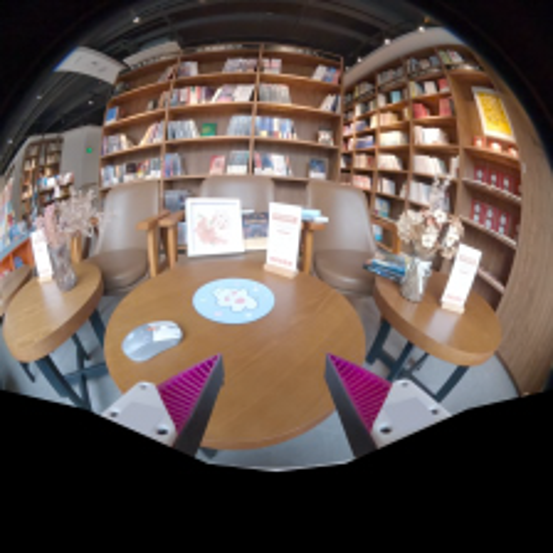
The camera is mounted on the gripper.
Relative to the camera, is the round wooden table at (272,346) nearer than the spot at pixel (361,218)? Return JSON.
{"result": true}
Relative to the camera, is the spot at pixel (356,381) nearer than the spot at pixel (132,203)? Return JSON.
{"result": true}
Relative to the camera, is the spot at pixel (361,154) nearer than the spot at pixel (366,248)? Return JSON.
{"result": false}
Relative to the camera, is the spot at pixel (104,285) nearer than the spot at pixel (169,275)? Return JSON.
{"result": false}
